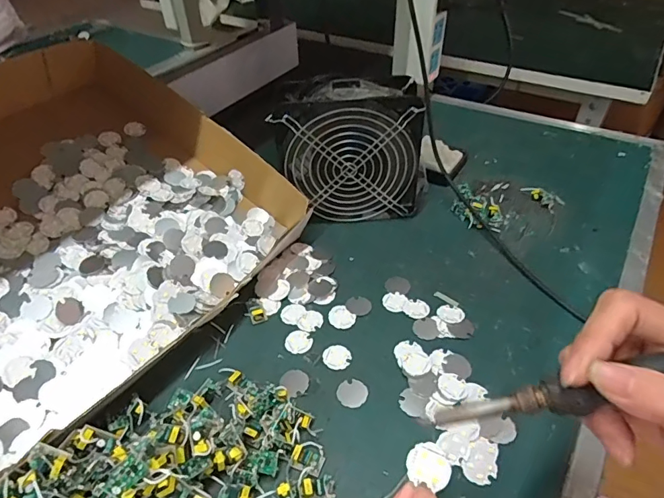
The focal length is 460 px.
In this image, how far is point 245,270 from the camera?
0.468 meters

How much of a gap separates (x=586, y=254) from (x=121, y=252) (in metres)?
0.478

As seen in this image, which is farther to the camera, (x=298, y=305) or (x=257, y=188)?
(x=257, y=188)

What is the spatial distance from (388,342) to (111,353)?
0.242 metres

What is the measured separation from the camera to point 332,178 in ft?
1.635

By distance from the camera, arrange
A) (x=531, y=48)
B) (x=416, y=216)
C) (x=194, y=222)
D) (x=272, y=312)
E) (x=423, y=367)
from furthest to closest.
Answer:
(x=531, y=48)
(x=416, y=216)
(x=194, y=222)
(x=272, y=312)
(x=423, y=367)

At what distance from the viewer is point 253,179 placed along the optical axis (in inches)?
20.58

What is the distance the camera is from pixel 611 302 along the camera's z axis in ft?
0.716

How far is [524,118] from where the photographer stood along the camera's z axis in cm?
71.1

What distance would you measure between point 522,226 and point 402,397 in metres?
0.264

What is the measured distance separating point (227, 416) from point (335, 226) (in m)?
0.245

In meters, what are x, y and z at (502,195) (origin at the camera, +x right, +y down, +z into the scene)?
(0.209, -0.065, 0.566)

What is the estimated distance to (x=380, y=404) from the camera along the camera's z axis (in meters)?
0.372

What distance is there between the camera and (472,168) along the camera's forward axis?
24.30 inches

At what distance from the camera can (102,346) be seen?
0.393 meters

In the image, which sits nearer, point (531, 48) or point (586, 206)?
point (586, 206)

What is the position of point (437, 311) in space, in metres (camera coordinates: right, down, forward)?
(0.100, 0.060, 0.440)

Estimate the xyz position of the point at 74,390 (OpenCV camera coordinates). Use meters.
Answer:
(-0.211, 0.116, 0.372)

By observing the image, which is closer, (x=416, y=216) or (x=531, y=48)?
(x=416, y=216)

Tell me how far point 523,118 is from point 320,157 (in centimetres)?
39.7

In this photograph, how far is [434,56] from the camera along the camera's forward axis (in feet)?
2.302

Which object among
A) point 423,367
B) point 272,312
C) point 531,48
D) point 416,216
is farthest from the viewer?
point 531,48

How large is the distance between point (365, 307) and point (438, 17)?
1.497 feet
